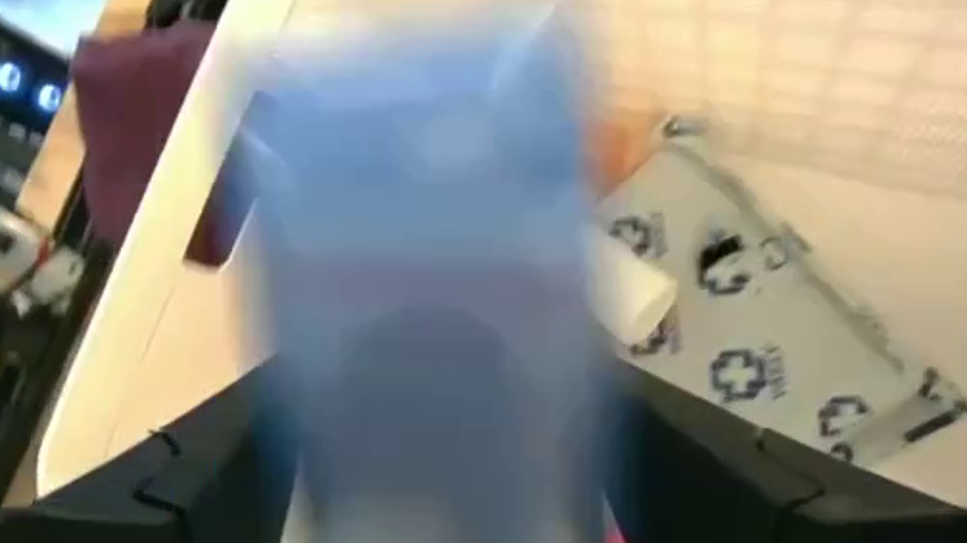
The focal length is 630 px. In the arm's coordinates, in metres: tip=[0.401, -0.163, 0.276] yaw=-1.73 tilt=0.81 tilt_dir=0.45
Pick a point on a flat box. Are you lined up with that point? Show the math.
Flat box: pixel (430, 225)
Going straight down, the gripper lands at: (458, 389)
Offset right in the image ~ 0.011 m, ignoring height (the point only appears left of the landing spot because of the viewpoint)
Offset up in the image ~ 0.018 m
Image right, in the arm's axes = (cos(yaw), sin(yaw)) = (cos(-1.73), sin(-1.73)) = (-0.159, -0.987)
Image up, in the arm's axes = (-sin(yaw), cos(yaw)) = (0.987, -0.159)
Move = offset right * image right + offset up * image up = 0.011 * (-0.159, -0.987) + 0.018 * (0.987, -0.159) = (0.016, -0.014) m
New position = tip + move = (0.401, -0.163) + (0.016, -0.014) = (0.417, -0.177) m
Distance to move = sqrt(0.016**2 + (-0.014)**2) = 0.021 m
Lined up (within 0.02 m)? 0.021 >= 0.02, so no
